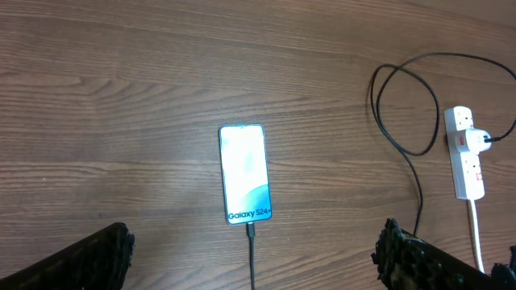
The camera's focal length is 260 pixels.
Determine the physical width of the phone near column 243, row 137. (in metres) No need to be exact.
about 0.07 metres
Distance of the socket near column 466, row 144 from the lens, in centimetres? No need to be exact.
about 54 centimetres
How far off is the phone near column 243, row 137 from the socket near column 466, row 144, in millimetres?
about 471 millimetres
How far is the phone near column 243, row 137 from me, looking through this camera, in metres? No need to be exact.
about 0.43 metres
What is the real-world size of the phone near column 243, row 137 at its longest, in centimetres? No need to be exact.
about 16 centimetres
